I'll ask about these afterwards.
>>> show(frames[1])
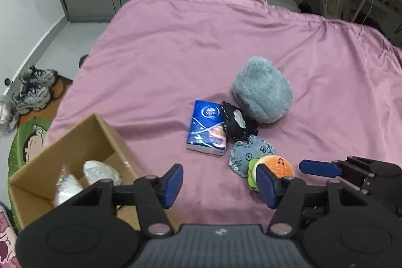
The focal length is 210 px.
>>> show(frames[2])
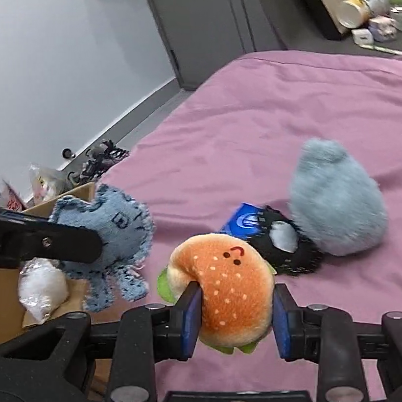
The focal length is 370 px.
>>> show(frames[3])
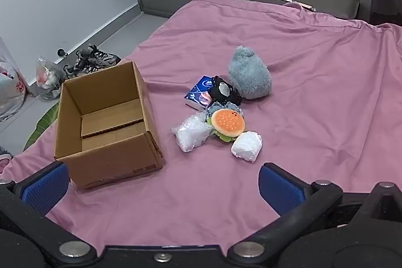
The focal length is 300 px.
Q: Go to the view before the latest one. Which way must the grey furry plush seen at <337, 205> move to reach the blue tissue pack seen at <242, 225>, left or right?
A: Left
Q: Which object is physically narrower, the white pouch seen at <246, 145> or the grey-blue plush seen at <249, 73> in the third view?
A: The white pouch
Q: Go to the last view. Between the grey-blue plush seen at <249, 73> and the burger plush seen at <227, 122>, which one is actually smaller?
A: The burger plush
